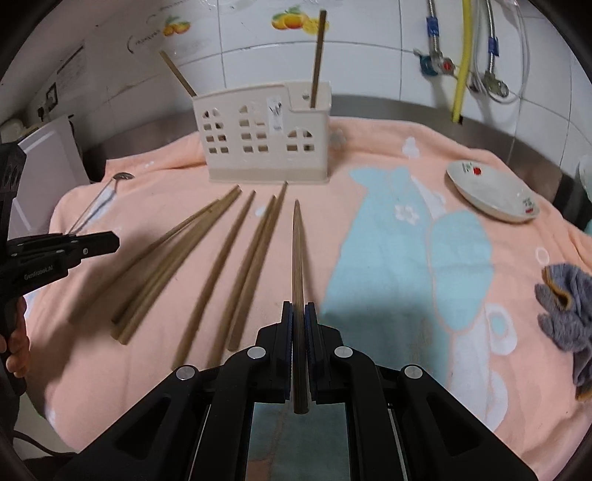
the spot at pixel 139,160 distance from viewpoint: 41.4 centimetres
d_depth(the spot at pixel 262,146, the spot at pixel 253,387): 21.8 centimetres
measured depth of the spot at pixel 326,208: 26.2 centimetres
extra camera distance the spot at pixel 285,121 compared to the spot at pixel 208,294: 7.3 centimetres
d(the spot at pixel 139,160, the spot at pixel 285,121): 39.5 centimetres
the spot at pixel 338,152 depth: 38.3 centimetres
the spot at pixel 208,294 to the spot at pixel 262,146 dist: 20.5 centimetres
